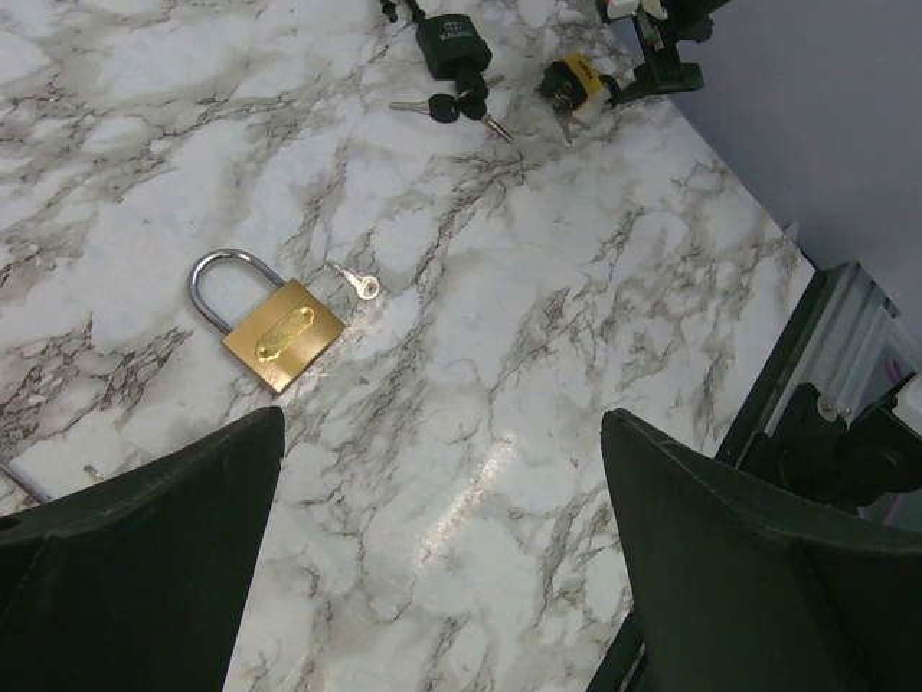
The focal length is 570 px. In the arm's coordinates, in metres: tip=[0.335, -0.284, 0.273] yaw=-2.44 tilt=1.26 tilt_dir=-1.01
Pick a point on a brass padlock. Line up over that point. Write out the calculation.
Brass padlock: pixel (293, 327)
Where the gripper would land: (305, 506)
Gap right in the picture ≈ -0.022 m
Gap up in the picture ≈ 0.113 m
Picture right, in the arm's axes = (cos(yaw), sin(yaw)) = (cos(-2.44), sin(-2.44)) = (-0.764, -0.645)
Picture up, in the arm's axes = (-sin(yaw), cos(yaw)) = (0.645, -0.764)
Move = gap right × picture right + gap up × picture up = -0.022 × (-0.764, -0.645) + 0.113 × (0.645, -0.764) = (0.090, -0.072) m
Target = tip + move = (0.335, -0.284) + (0.090, -0.072) = (0.425, -0.356) m
Length of the move = √(0.090² + (-0.072)²) = 0.115 m
Lined up before moving (within 0.02 m)? 0.115 ≥ 0.02, so no
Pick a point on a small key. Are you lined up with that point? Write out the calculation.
Small key: pixel (440, 107)
Where the gripper would land: (305, 506)
Gap right in the picture ≈ 0.081 m
Gap up in the picture ≈ 0.340 m
Picture right, in the arm's axes = (cos(yaw), sin(yaw)) = (cos(-2.44), sin(-2.44)) = (-0.764, -0.645)
Picture up, in the arm's axes = (-sin(yaw), cos(yaw)) = (0.645, -0.764)
Move = gap right × picture right + gap up × picture up = 0.081 × (-0.764, -0.645) + 0.340 × (0.645, -0.764) = (0.157, -0.312) m
Target = tip + move = (0.335, -0.284) + (0.157, -0.312) = (0.492, -0.596) m
Length of the move = √(0.157² + (-0.312)²) = 0.349 m
Lined up (within 0.02 m)? 0.349 ≥ 0.02, so no
